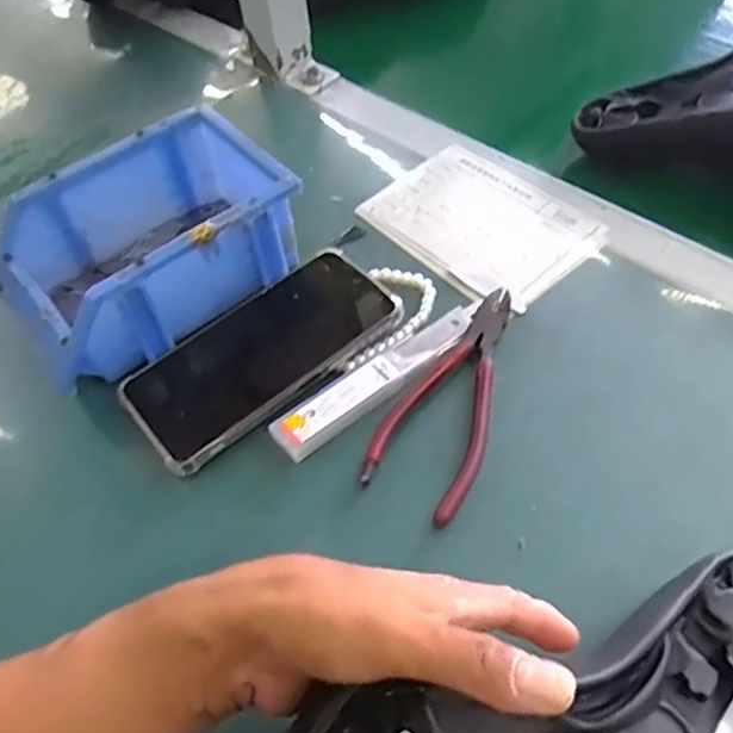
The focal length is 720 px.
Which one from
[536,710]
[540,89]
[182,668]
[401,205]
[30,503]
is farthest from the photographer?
[540,89]

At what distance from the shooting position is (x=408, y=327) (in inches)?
17.56

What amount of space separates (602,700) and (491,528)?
115 mm

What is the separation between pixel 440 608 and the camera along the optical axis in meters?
0.261

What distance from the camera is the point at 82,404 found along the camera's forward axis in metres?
0.418

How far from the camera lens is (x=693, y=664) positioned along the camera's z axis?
11.07 inches

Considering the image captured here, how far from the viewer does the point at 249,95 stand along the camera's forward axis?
25.68 inches

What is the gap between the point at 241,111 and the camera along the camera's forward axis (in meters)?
0.652

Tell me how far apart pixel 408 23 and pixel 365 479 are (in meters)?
0.687

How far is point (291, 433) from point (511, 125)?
0.743 metres

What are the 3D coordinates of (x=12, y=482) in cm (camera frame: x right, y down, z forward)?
(-21.3, 7.0, 43.0)

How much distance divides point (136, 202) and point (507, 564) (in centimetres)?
34.5

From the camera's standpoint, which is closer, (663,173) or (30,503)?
(30,503)

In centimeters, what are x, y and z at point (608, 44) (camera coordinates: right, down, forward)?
(33.1, -44.1, 98.4)

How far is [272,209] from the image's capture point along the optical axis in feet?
1.409

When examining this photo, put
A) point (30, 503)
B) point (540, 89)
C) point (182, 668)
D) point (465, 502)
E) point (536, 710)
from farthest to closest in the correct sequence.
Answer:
point (540, 89), point (30, 503), point (465, 502), point (182, 668), point (536, 710)

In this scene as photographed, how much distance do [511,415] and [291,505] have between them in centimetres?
13.1

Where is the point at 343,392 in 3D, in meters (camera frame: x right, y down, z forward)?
(-0.013, 0.015, 0.411)

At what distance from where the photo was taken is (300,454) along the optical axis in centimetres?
39.5

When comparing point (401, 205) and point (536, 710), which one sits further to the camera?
point (401, 205)

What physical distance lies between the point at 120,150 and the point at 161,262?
0.119 meters

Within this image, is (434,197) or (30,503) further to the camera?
(434,197)

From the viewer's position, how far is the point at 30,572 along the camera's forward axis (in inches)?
16.46
